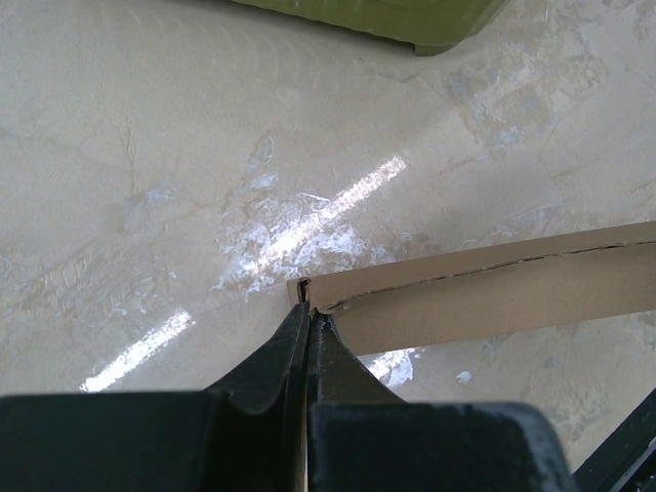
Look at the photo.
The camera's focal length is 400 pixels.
### Tell me how far into the scene pixel (52, 292) sits, measured from the camera. (in mm) Answer in JSON.
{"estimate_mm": 261}

### the depth at pixel (216, 36) (mm)? Answer in JSON.
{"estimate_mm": 297}

### the depth at pixel (228, 171) (mm)? Answer in JSON.
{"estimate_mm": 286}

### Checking: how far is pixel (245, 63) from my camera right now (mm)? Answer in JSON.
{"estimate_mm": 298}

### Depth to pixel (201, 144), please. (in mm) Answer in JSON.
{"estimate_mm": 286}

### How far apart, point to point, are pixel (228, 171) and pixel (416, 36) (mm)? Answer in JSON.
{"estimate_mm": 166}

